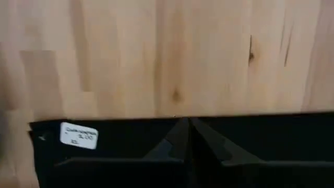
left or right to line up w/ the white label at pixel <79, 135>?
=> left
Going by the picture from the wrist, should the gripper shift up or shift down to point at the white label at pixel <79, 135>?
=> down
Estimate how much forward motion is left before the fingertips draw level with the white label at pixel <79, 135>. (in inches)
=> 4.7 inches
